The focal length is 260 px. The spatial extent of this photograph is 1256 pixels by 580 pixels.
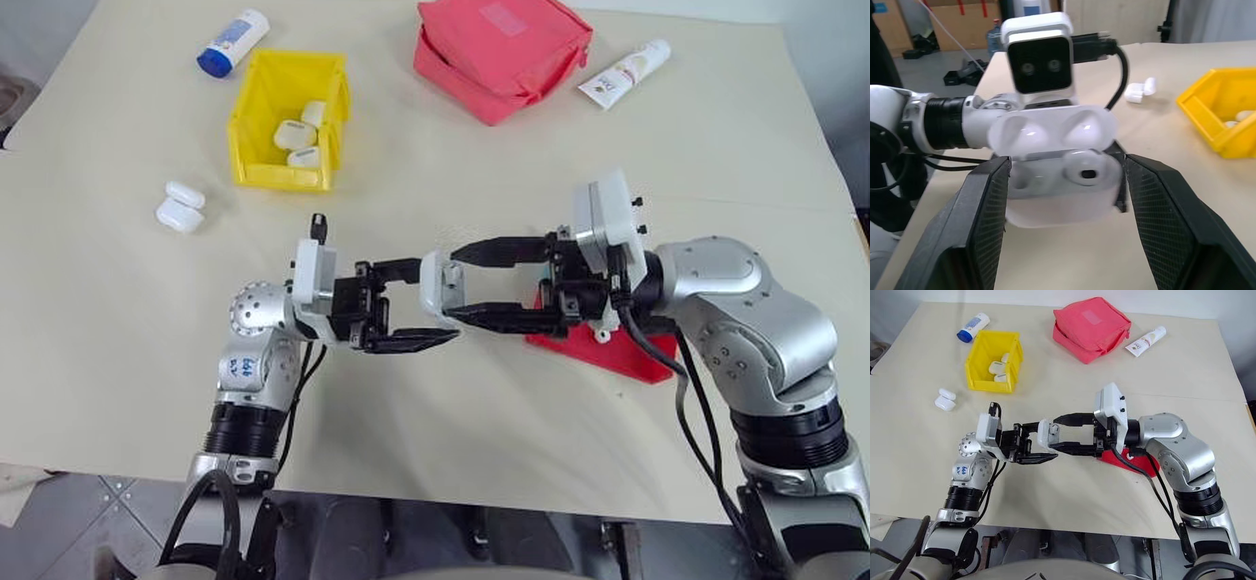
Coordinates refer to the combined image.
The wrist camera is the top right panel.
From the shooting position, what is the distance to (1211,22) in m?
1.142

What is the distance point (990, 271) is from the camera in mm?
69

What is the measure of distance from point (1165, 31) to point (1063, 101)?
1.025m

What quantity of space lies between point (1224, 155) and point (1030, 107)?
0.917ft

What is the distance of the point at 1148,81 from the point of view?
458 millimetres

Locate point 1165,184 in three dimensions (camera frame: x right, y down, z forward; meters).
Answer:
(0.029, 0.011, 0.073)

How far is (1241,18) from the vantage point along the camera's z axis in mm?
961

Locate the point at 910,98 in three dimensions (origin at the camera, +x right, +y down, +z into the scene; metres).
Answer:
(-0.161, -0.049, 0.261)

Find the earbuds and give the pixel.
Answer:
(1084, 173)

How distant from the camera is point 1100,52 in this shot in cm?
18.1

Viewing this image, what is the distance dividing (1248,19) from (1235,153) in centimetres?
88.3

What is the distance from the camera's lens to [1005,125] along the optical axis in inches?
5.38

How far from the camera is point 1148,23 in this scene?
3.576ft

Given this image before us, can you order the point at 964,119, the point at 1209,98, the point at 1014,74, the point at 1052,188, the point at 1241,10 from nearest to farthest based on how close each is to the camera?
1. the point at 1052,188
2. the point at 1014,74
3. the point at 964,119
4. the point at 1209,98
5. the point at 1241,10

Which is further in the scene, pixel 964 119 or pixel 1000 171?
pixel 964 119

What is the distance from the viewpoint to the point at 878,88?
24.7cm

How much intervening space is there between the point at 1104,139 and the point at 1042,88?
6.2 cm

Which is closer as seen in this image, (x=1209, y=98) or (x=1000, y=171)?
(x=1000, y=171)
